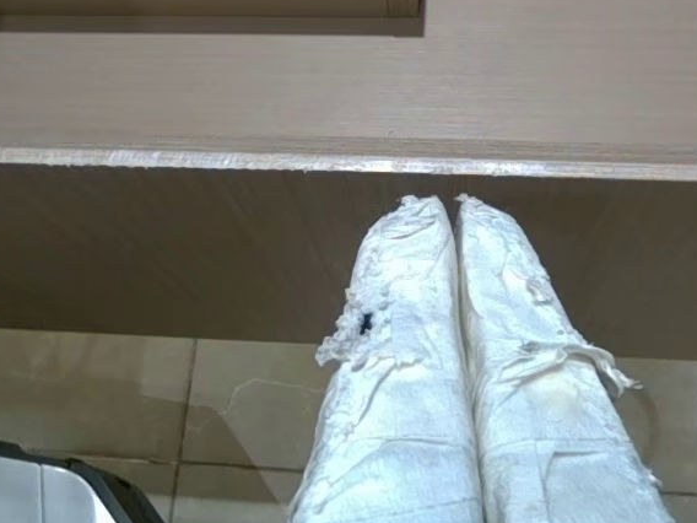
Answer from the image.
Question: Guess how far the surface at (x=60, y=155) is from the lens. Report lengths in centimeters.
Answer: 22.3

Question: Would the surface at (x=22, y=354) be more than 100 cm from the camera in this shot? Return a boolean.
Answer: False

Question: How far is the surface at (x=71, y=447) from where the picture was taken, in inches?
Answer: 25.0

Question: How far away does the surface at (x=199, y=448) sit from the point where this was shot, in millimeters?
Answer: 623

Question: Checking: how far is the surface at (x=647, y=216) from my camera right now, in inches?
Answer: 8.8

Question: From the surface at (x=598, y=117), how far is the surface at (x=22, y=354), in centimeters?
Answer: 49.1

